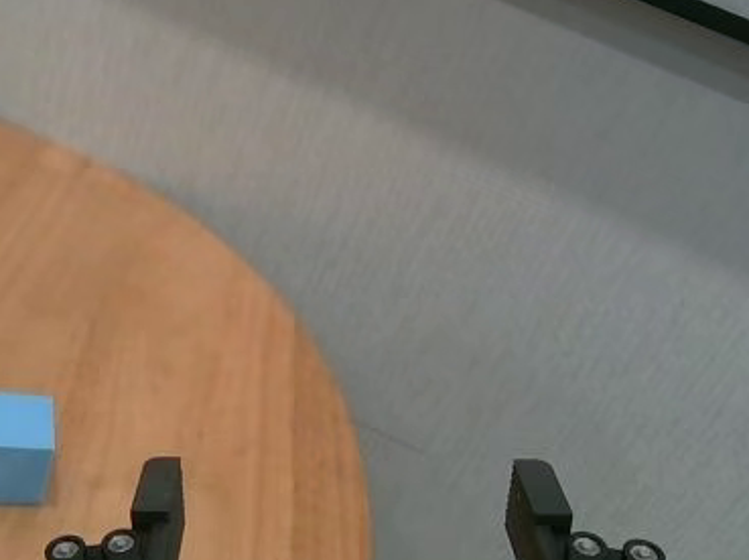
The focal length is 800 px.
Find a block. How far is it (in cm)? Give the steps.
Pixel: (13, 437)
Edge pixels: (4, 504), (16, 395)
Size in the image = √((16 - 4)² + (504 - 395)²) = 110 px
True size ≈ 4.1 cm
Distance = focal length × true size / size in the image = 800 × 4.1 / 110 = 29.8 cm
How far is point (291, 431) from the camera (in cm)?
40.2
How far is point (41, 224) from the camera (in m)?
0.492
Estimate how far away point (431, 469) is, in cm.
62.3
